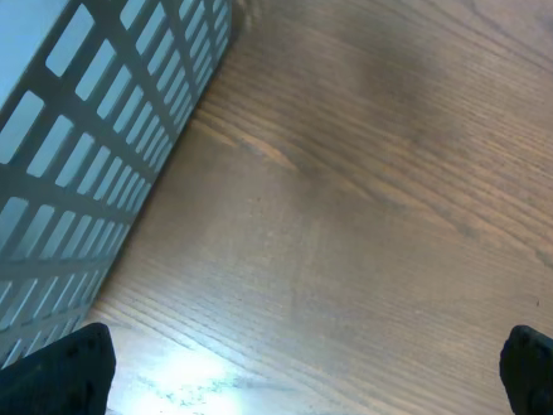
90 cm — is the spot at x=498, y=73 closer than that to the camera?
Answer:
Yes
